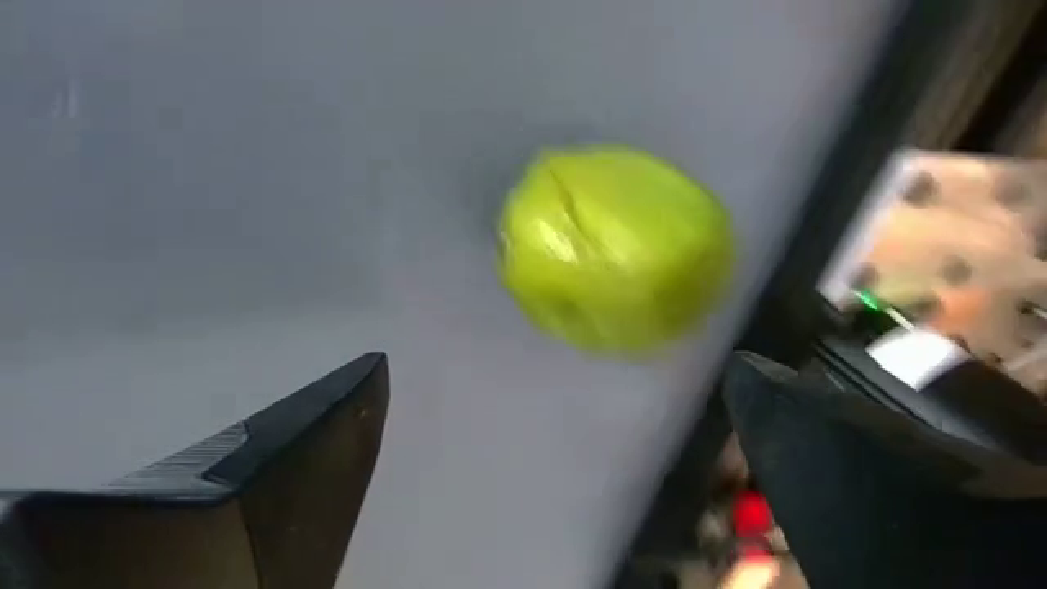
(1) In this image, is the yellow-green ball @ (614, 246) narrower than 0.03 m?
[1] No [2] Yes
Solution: [1]
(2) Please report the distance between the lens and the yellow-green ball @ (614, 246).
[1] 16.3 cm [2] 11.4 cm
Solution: [2]
